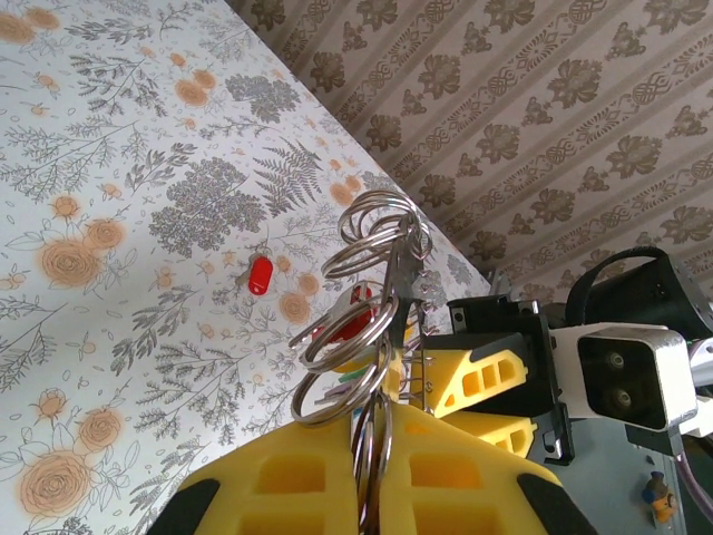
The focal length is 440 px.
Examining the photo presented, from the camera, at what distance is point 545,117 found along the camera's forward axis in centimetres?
65.2

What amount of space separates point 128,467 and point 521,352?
0.985ft

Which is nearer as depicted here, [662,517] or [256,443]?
[256,443]

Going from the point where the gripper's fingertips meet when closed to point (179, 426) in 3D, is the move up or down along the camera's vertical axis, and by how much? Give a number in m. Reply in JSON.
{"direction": "down", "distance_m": 0.099}

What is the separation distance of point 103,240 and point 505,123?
57.9 cm

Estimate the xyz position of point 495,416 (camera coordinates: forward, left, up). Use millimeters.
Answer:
(232, -72, -79)

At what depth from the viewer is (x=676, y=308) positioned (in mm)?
256

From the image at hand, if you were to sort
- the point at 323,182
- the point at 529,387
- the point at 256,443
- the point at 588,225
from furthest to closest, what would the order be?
the point at 588,225 > the point at 323,182 > the point at 529,387 > the point at 256,443

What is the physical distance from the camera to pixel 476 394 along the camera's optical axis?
0.213 metres

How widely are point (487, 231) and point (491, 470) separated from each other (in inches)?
30.17

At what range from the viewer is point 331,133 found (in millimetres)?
699

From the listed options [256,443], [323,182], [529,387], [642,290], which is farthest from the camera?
[323,182]

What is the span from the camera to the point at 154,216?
1.437 feet

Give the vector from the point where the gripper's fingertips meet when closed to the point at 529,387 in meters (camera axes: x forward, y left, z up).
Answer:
(0.150, -0.094, -0.033)

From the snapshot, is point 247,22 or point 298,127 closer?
point 298,127

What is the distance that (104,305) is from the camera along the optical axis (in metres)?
0.370

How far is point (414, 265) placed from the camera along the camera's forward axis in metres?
0.106

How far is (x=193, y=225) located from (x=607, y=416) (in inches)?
16.07

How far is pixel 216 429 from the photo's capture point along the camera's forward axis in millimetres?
381

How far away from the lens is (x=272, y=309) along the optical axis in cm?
47.6

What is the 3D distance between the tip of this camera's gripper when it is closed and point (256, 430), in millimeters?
345

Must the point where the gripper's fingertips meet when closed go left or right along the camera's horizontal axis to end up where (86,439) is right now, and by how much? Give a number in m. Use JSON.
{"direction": "left", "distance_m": 0.206}

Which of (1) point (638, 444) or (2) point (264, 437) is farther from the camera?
(1) point (638, 444)

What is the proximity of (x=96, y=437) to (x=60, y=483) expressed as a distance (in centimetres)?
3.4

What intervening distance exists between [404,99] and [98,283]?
543 mm

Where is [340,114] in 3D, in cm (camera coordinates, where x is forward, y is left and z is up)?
(77.9, 3.6, 27.7)

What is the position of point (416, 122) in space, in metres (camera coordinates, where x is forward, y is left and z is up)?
(0.733, -0.094, 0.247)
